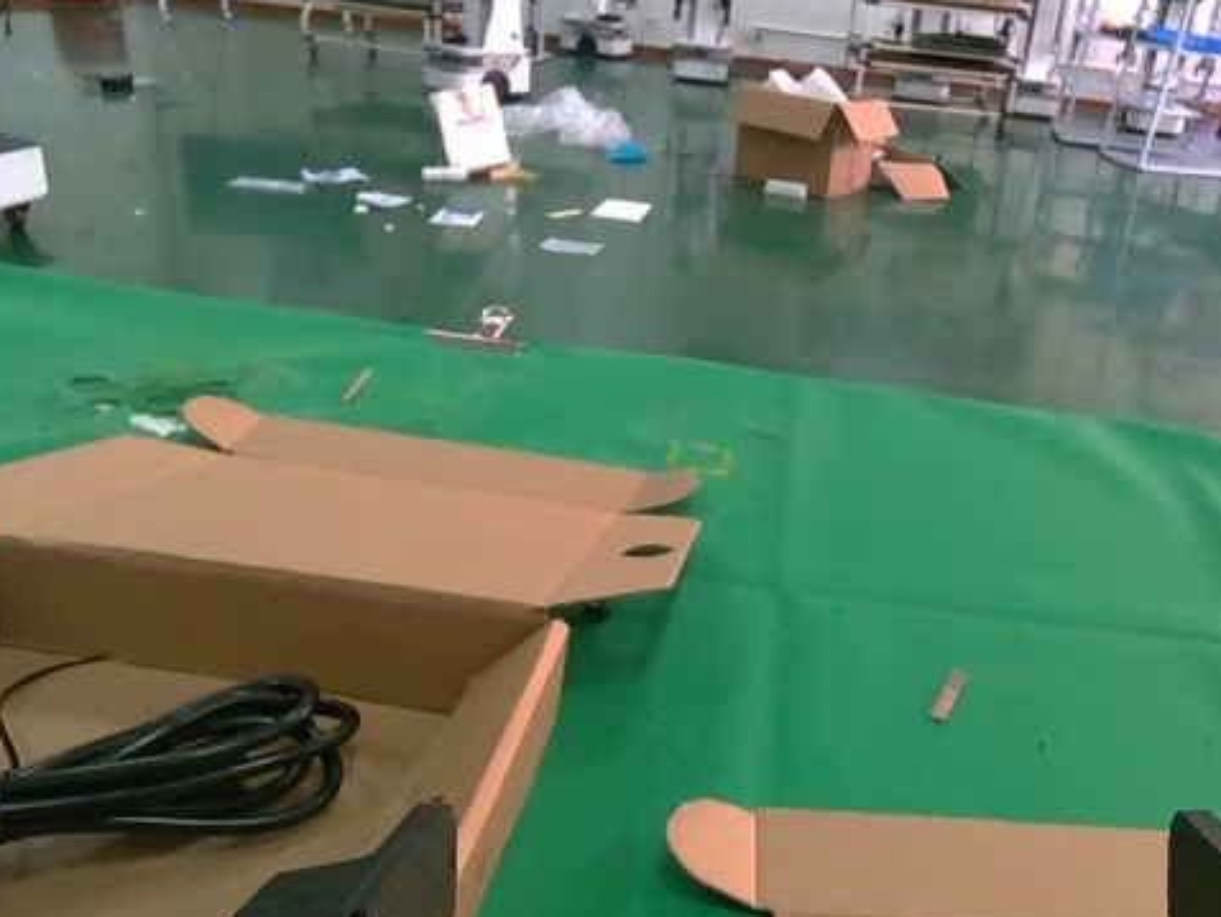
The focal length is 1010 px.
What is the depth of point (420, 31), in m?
6.131
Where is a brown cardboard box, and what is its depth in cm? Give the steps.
Pixel: (808, 141)
Opposite edges: (740, 135), (872, 152)
Size in the image = √((872 − 740)² + (152 − 135)²) = 133 px
Real size ≈ 55.8 cm
Depth = focal length × real size ÷ size in the image = 1010 × 55.8 ÷ 133 = 423.7 cm
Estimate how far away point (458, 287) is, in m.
2.893
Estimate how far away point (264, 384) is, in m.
0.657
